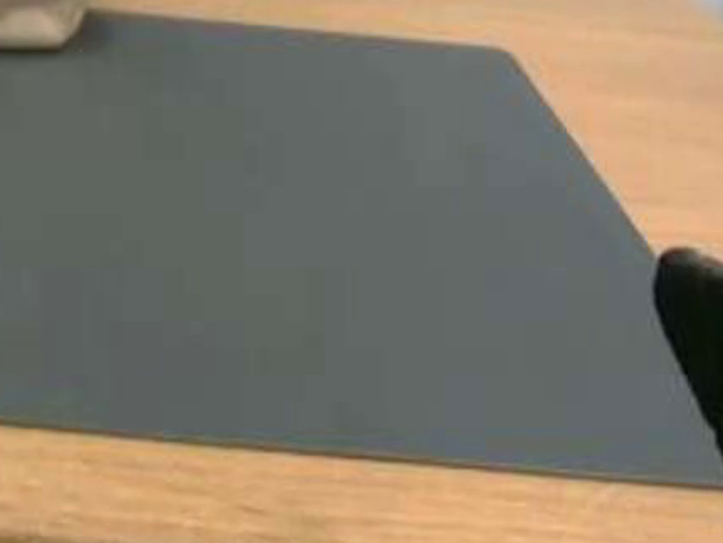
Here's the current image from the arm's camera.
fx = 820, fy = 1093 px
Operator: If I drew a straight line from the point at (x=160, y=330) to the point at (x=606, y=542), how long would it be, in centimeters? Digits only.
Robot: 16.2
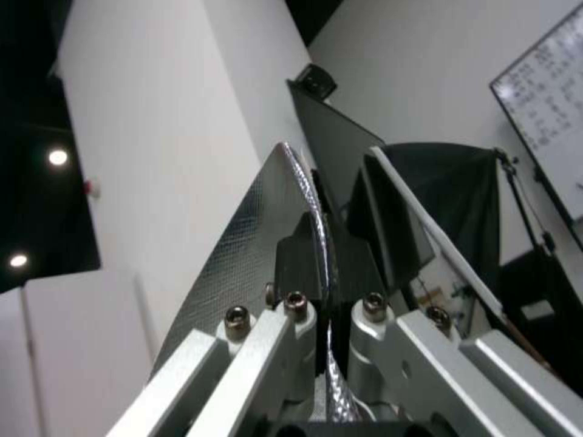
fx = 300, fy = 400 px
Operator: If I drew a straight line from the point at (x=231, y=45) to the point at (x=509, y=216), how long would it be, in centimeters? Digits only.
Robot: 229.0
